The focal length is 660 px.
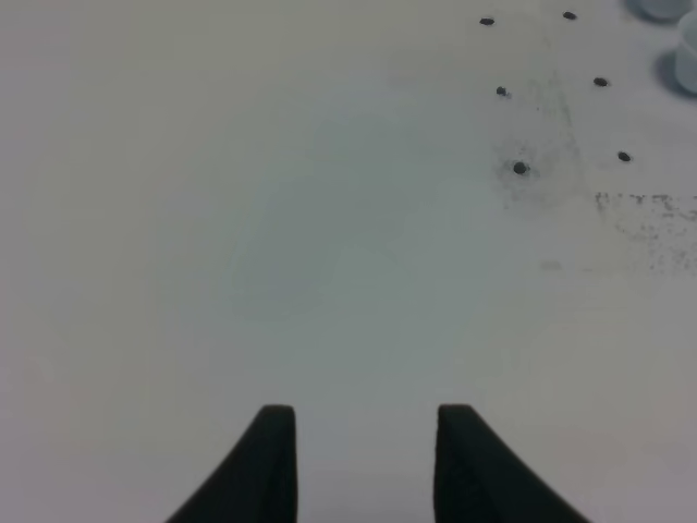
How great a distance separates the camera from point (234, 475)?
0.093m

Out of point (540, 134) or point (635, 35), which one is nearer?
point (540, 134)

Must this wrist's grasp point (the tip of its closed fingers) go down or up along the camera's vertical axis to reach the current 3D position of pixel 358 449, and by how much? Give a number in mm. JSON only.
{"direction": "down", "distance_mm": 60}

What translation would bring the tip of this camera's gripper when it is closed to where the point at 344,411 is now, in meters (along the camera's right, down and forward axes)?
(-0.009, 0.044, 0.214)

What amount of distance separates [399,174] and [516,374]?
0.152m

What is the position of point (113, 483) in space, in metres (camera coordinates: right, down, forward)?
(-0.113, 0.102, 0.314)

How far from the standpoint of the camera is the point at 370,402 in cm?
34.1

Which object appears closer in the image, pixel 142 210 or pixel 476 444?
pixel 476 444

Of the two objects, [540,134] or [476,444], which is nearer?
[476,444]

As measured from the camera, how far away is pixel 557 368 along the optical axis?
0.355 m

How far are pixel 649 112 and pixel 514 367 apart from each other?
0.236 metres

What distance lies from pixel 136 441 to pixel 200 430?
0.101 ft

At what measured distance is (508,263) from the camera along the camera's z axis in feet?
1.294

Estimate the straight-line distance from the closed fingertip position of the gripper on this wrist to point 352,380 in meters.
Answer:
0.226

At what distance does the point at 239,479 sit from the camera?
0.301 feet

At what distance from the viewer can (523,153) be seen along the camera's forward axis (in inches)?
17.57

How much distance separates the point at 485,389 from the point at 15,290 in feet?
0.867

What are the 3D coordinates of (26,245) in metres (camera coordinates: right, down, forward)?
(-0.192, -0.012, 0.391)

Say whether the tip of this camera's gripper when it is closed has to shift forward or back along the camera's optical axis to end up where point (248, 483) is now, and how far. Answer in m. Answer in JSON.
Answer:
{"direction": "back", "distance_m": 0.033}

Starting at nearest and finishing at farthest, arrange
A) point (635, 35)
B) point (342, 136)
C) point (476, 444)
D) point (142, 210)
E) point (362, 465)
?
point (476, 444) → point (362, 465) → point (142, 210) → point (342, 136) → point (635, 35)

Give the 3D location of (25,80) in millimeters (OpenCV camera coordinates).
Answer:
(-232, -131, 471)

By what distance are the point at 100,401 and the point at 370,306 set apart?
5.89 inches

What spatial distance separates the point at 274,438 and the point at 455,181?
0.345 metres

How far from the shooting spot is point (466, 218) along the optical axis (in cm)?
41.3

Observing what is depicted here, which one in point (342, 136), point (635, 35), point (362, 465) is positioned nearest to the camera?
point (362, 465)

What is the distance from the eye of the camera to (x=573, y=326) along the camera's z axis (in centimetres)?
37.1

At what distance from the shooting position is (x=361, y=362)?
1.161 feet
